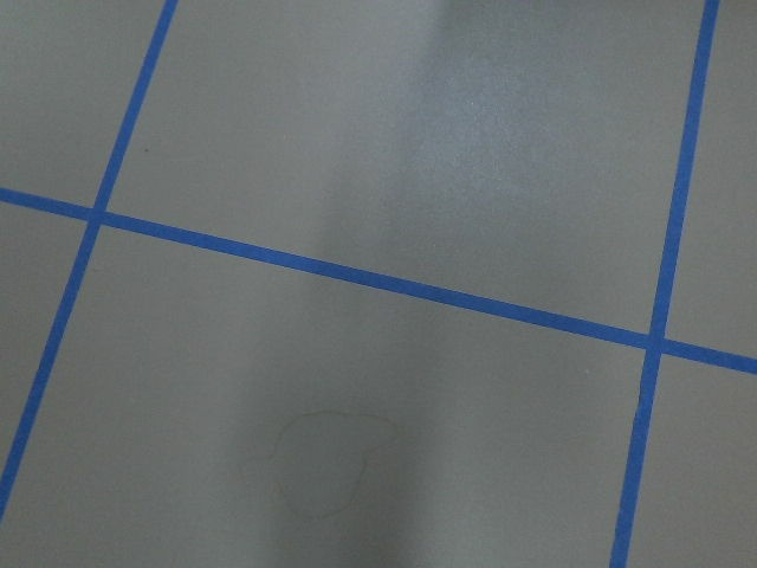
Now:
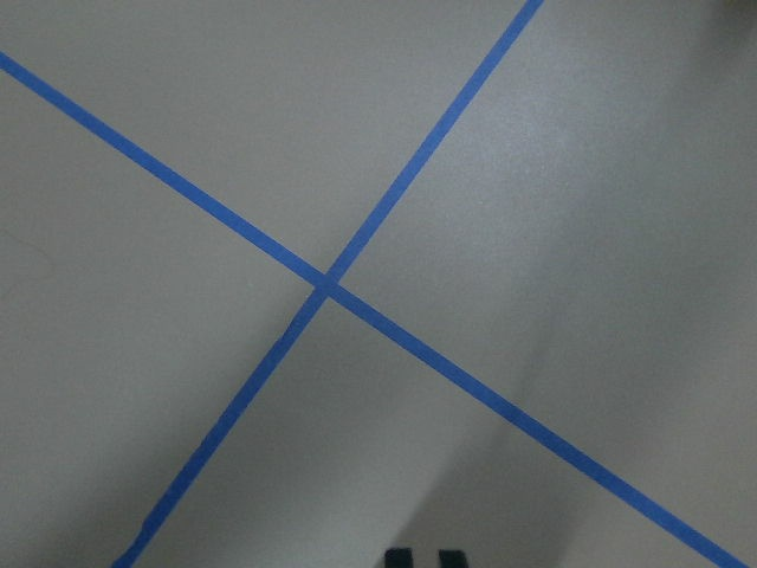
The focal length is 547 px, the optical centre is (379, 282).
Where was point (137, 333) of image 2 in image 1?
[505, 457]
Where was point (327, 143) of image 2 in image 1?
[588, 209]
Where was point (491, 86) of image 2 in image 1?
[711, 96]
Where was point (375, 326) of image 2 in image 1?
[718, 364]
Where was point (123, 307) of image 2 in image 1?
[479, 438]
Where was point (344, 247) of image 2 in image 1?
[654, 302]
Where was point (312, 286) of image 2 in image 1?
[643, 350]
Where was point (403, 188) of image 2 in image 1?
[680, 224]
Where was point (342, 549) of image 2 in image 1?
out of view
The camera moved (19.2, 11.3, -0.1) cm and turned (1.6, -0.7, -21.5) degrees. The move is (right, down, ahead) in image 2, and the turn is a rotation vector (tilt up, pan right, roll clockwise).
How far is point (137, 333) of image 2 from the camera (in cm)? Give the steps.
Match in image 1: (505, 457)
Lens distortion: small
With the camera's turn undone = (505, 457) rotated by (-1.6, 0.7, 21.5) degrees = (436, 510)
Parallax in x = 436 − 137 = 299 px
Pixels from centre = 436 − 379 = 57 px
Depth = (focal length × move right − pixels from centre × move ahead) ÷ parallax = (547 × 19.2 − 57 × (-0.1)) ÷ 299 = (10502.4 − (-5.7)) ÷ 299 = 10508.1 ÷ 299 = 35.1 cm
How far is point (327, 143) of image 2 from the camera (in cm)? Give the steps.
Match in image 1: (588, 209)
Lens distortion: small
With the camera's turn undone = (588, 209) rotated by (-1.6, 0.7, 21.5) degrees = (605, 307)
Parallax in x = 605 − 327 = 278 px
Pixels from centre = 605 − 379 = 226 px
Depth = (focal length × move right − pixels from centre × move ahead) ÷ parallax = (547 × 19.2 − 226 × (-0.1)) ÷ 278 = (10502.4 − (-22.6)) ÷ 278 = 10525 ÷ 278 = 37.9 cm
